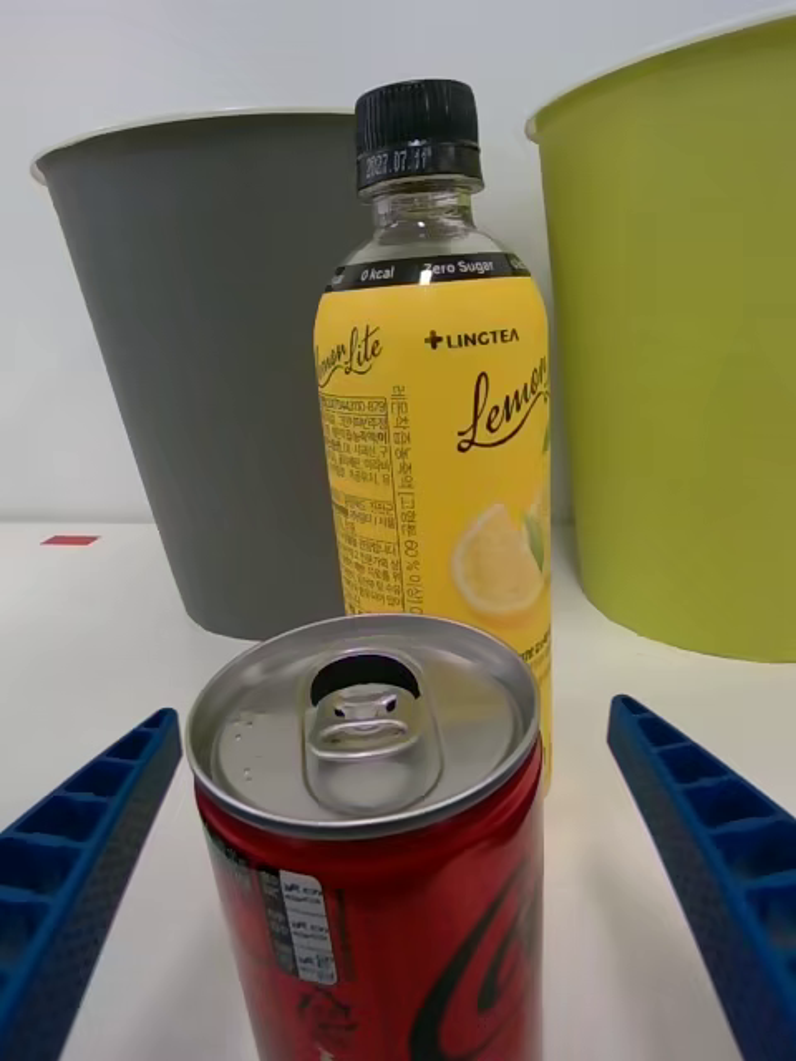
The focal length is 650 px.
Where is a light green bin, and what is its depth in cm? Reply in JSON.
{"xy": [672, 216], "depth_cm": 22.6}
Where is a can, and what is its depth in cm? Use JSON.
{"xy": [373, 838], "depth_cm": 7.5}
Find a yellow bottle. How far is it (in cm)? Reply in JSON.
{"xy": [431, 367], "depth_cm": 14.8}
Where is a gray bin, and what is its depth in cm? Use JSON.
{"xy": [203, 282], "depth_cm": 25.3}
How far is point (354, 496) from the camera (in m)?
0.17
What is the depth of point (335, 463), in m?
0.17
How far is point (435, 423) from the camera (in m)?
0.15
